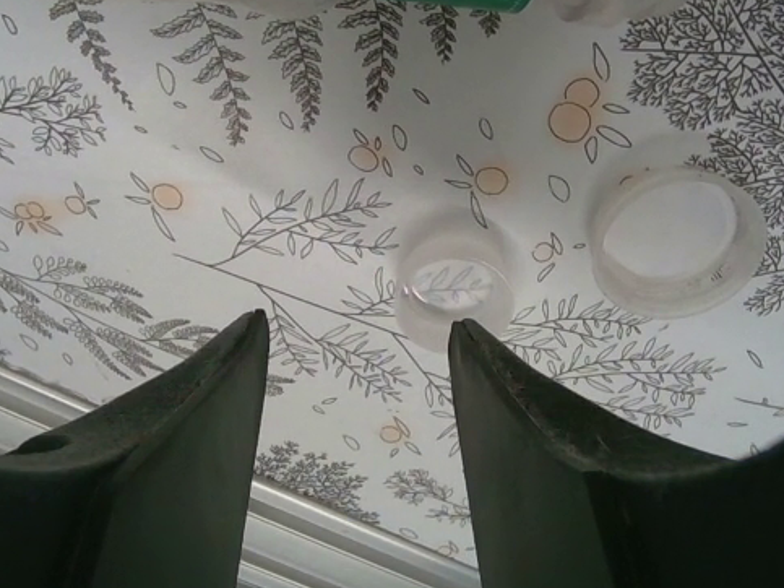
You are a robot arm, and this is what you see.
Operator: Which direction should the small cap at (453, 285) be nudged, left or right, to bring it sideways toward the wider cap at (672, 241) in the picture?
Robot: right
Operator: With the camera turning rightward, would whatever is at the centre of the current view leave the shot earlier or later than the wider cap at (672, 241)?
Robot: earlier
